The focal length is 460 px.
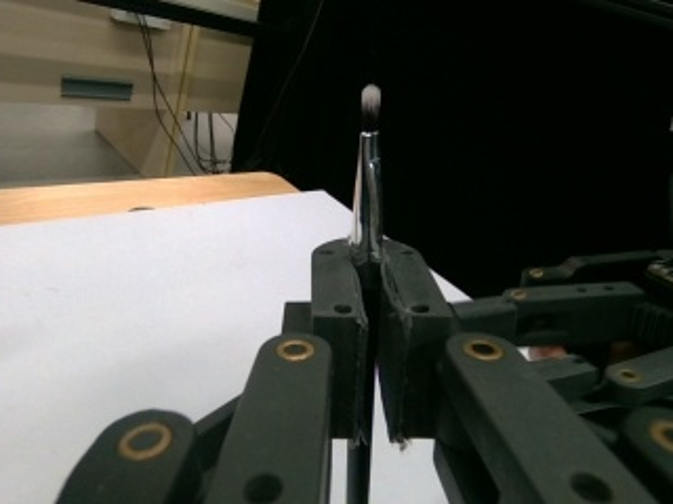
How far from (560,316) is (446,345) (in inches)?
4.59

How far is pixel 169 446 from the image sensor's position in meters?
0.05

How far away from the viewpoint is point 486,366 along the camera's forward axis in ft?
0.23

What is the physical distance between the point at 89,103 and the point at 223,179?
103.4 centimetres

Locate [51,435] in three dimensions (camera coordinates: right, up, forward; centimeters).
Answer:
(-15.5, -10.0, 24.0)

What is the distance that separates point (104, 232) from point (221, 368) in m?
0.18

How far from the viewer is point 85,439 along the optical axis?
0.800 feet

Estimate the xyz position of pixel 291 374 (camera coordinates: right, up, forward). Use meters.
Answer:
(-0.007, -0.018, 0.066)

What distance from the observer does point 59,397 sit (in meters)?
0.26

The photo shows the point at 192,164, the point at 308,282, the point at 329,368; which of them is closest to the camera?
the point at 329,368

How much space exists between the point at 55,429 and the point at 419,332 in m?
0.25

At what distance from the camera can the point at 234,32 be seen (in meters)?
1.20

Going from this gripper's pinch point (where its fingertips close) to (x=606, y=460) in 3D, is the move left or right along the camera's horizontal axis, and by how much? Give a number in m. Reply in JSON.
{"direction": "right", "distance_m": 0.025}

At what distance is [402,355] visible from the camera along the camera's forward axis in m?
0.08

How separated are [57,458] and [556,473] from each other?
0.26m

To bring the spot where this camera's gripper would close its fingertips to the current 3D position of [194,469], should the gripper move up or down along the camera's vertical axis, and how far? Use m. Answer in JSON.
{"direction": "down", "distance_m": 0.019}

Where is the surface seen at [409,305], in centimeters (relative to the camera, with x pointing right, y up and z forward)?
(1.3, -1.0, 8.3)

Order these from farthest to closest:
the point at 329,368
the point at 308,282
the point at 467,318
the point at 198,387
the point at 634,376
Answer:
the point at 308,282 > the point at 198,387 > the point at 467,318 > the point at 634,376 > the point at 329,368

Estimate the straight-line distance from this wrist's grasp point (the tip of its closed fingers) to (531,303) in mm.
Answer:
87

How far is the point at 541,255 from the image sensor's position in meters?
1.15

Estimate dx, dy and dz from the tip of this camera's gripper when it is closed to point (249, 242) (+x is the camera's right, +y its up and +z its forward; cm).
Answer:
(-9.5, 1.7, 35.6)

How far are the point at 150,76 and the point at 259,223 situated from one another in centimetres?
120.5

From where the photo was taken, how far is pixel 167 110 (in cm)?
156.5

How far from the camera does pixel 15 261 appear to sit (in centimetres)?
33.6

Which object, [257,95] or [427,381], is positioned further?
[257,95]

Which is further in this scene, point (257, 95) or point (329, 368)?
point (257, 95)

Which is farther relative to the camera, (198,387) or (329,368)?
(198,387)
